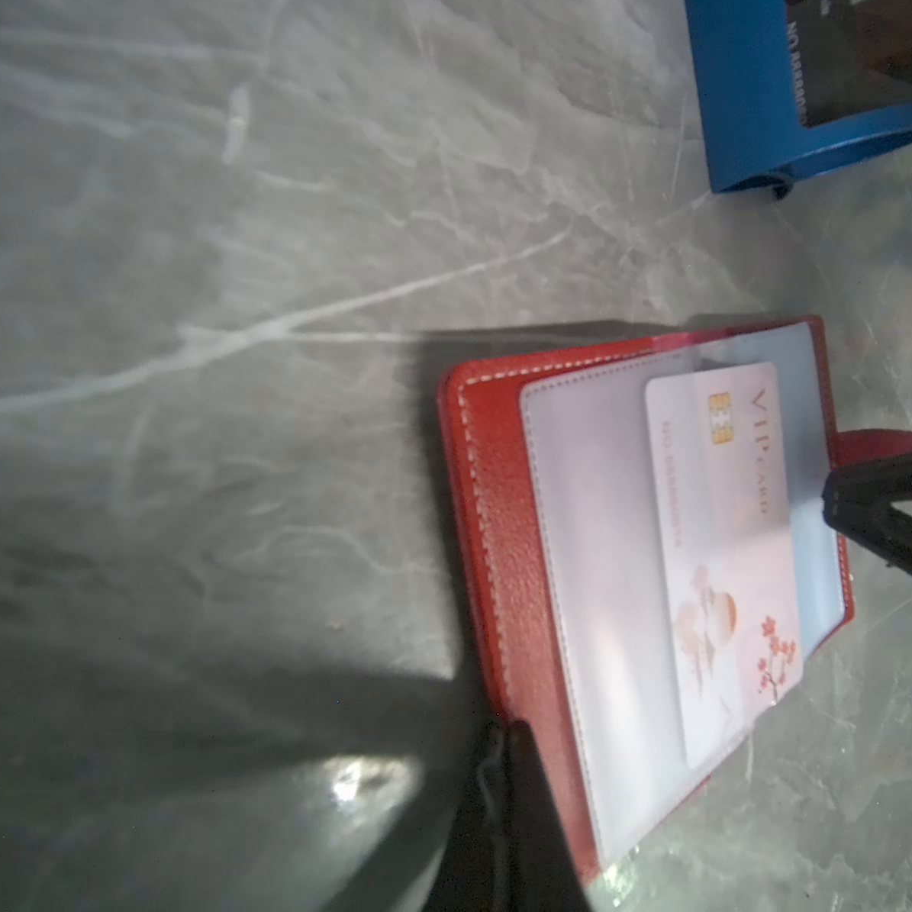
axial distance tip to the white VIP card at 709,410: 5 centimeters
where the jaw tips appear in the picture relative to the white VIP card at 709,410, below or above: below
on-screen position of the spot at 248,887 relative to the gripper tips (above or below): below
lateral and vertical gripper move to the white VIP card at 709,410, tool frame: right by 5 centimeters, up by 4 centimeters
